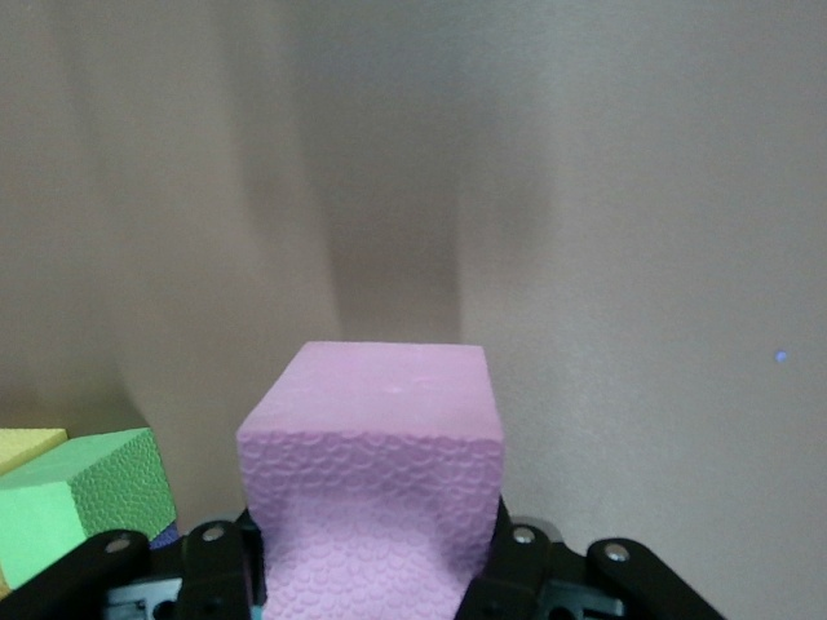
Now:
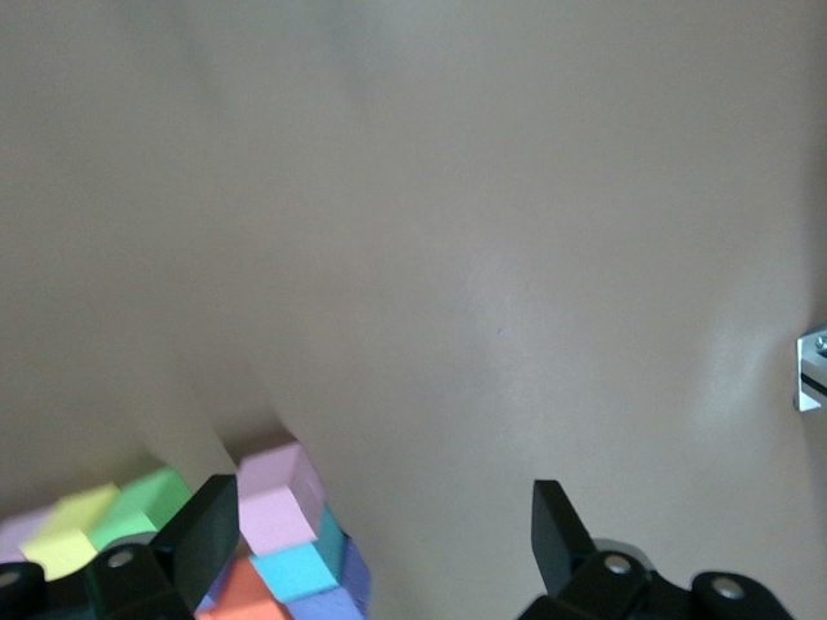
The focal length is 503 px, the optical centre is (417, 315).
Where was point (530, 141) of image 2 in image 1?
out of view
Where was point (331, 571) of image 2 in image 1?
out of view
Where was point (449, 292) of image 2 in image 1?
[705, 247]
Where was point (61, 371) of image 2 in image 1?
[37, 214]
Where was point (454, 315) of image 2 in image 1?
[699, 295]
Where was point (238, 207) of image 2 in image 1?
out of view
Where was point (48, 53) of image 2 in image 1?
out of view
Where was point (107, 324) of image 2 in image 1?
[123, 156]
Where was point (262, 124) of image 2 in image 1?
out of view
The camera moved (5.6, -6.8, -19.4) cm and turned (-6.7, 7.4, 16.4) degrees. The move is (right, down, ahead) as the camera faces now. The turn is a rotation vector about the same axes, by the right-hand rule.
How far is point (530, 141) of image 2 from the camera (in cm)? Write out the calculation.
Same point in image 1: out of view, so can't triangulate
Depth ≈ 38.4 cm
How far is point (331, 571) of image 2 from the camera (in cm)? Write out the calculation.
Same point in image 1: out of view, so can't triangulate
Depth ≈ 45.0 cm
